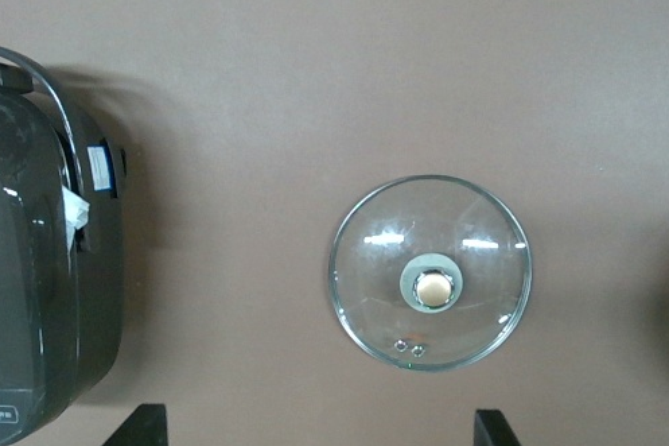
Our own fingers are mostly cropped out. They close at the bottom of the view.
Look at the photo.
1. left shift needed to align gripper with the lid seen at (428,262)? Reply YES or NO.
NO
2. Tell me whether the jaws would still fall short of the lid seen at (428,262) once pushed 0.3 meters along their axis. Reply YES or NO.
YES
